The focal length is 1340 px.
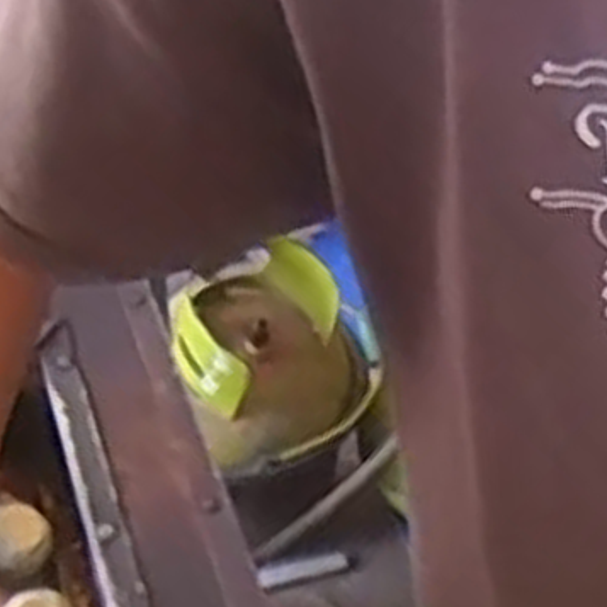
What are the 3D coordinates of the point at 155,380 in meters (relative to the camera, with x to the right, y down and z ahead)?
(-0.078, 0.040, 0.717)

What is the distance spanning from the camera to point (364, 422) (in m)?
1.55

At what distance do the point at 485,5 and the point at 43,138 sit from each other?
141mm

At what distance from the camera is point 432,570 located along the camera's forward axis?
1.265 ft

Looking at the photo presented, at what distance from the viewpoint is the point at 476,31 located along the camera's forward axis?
0.859 feet

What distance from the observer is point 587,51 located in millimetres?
252

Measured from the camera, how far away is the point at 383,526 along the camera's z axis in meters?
1.72

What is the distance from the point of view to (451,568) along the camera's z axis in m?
0.38

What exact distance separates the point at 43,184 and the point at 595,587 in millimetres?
180

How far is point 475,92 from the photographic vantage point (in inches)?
10.67

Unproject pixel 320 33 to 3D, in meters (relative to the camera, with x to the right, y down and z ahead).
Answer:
(0.004, -0.057, 0.280)

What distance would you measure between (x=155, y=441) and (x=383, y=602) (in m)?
1.13

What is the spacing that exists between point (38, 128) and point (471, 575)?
16.9cm

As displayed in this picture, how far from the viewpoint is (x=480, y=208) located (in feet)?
0.95

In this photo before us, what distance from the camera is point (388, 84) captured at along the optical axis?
0.28m

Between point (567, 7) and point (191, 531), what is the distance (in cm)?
44.4

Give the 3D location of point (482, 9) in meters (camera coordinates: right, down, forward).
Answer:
(0.035, -0.057, 0.258)
